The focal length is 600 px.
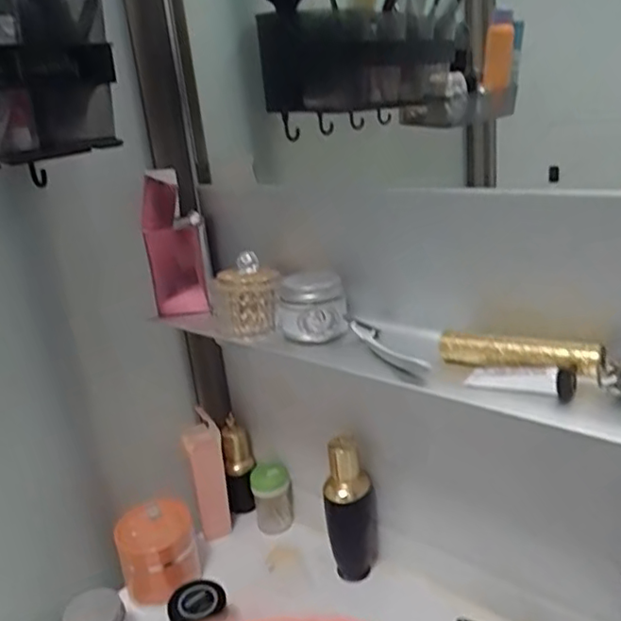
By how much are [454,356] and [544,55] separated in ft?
4.27

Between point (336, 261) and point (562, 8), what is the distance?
121.4 cm

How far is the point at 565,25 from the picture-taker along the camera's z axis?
1.45 meters

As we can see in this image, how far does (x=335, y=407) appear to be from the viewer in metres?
0.76

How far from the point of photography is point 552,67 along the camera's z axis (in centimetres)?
151.2

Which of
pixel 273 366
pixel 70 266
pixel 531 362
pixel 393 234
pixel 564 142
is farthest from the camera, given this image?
pixel 564 142

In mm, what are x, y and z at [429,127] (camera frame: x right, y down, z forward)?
(206, -314, 1033)

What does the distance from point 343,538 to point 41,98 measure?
53.3 centimetres

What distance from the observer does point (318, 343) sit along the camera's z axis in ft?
1.80

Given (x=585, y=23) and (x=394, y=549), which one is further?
(x=585, y=23)

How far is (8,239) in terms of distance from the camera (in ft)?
1.93

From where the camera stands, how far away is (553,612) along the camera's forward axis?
58.3cm

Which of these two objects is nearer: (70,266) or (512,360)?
(512,360)

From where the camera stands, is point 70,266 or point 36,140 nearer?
point 36,140

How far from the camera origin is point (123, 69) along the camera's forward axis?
51.3cm

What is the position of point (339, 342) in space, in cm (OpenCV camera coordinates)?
(2.6, 2.9, 55.1)

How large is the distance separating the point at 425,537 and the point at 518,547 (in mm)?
104

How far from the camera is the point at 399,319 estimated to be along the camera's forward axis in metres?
0.56

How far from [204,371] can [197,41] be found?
392 mm

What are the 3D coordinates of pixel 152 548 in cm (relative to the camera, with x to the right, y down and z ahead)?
(-16.7, 25.1, 63.3)

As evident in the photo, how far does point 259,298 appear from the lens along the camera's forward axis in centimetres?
58.0

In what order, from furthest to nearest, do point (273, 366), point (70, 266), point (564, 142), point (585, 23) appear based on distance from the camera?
point (564, 142) → point (585, 23) → point (273, 366) → point (70, 266)

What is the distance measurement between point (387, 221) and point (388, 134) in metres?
0.52
